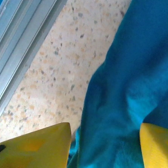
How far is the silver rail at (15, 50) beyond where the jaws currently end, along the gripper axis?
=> 0.036 meters
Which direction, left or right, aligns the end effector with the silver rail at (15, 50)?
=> left
